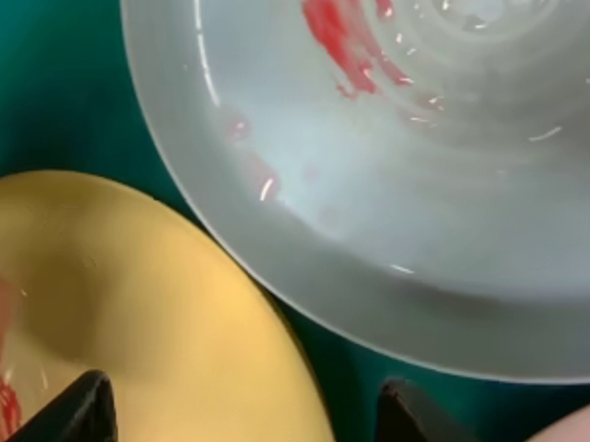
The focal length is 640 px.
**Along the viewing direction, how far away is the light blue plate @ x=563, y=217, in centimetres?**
16.1 centimetres, roughly.

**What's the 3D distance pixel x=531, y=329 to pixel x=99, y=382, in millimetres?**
approx 110 millimetres

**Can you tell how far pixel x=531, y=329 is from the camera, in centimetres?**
Around 16.0 centimetres.

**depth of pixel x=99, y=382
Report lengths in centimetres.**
Roughly 8.8 centimetres from the viewpoint.

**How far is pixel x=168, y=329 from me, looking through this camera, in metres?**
0.205 metres, roughly.

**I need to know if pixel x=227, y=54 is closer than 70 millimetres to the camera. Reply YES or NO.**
NO

